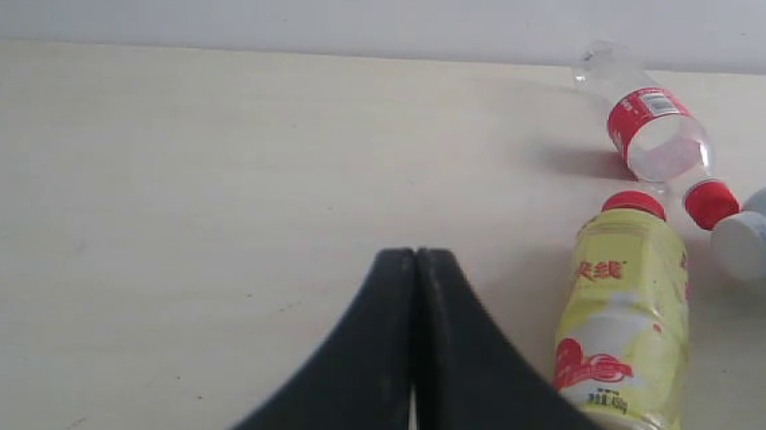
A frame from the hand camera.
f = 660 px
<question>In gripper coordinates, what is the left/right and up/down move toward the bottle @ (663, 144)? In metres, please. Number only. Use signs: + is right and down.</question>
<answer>0.182, 0.116</answer>
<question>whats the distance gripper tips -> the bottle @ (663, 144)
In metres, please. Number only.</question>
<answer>0.415</answer>
